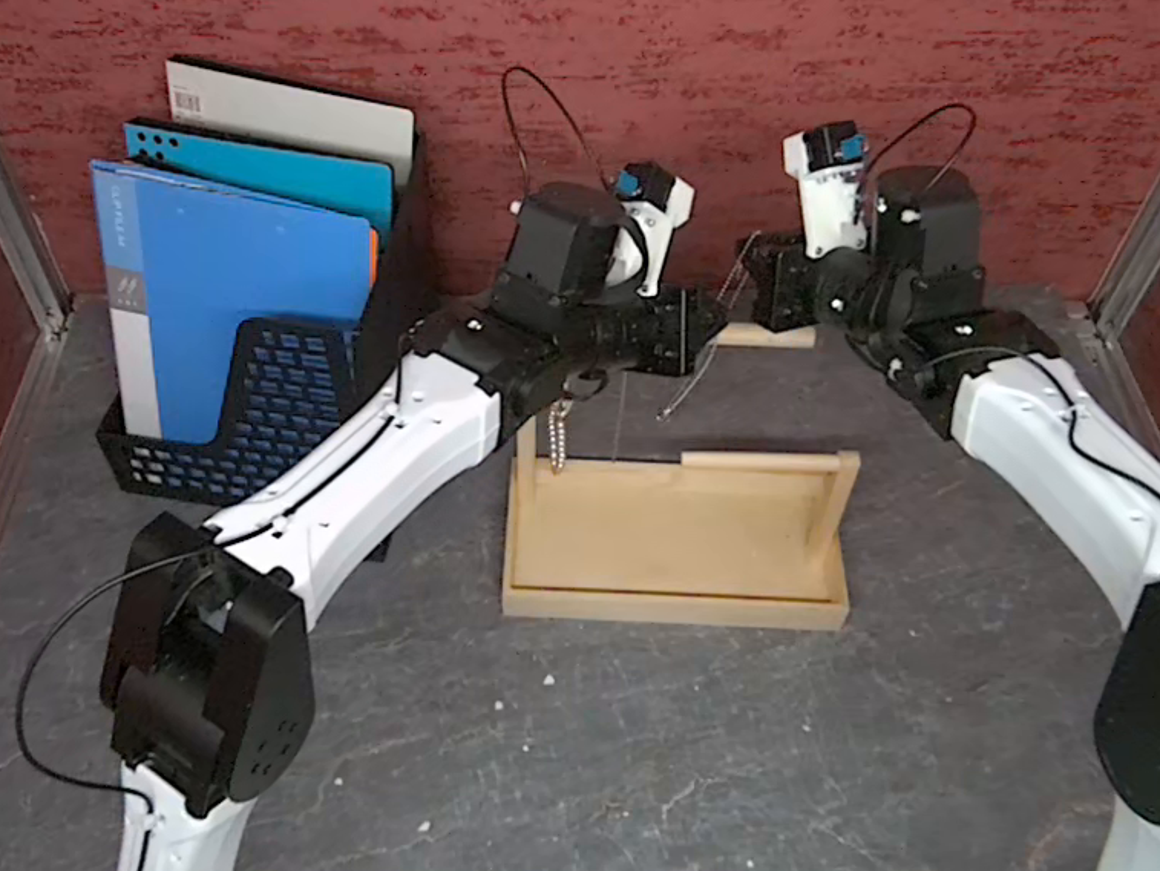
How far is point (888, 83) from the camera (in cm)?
105.6
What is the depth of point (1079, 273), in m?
1.242
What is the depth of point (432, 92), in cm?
105.8
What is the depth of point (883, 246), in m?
0.720
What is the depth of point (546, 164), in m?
1.118
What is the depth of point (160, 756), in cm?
57.7
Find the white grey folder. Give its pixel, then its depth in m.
(284, 115), 0.997 m
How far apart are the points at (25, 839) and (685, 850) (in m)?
0.514
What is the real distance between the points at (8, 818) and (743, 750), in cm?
59.0
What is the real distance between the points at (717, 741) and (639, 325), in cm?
37.7
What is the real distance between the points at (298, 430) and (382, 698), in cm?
23.8
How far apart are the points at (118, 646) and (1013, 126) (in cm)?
95.7
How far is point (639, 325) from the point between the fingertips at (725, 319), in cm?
12.0
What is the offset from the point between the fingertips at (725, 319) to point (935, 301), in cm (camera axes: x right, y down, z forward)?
10.8, 0.0, -14.8
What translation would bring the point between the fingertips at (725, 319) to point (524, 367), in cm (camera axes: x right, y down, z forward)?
-15.3, 4.4, -20.7
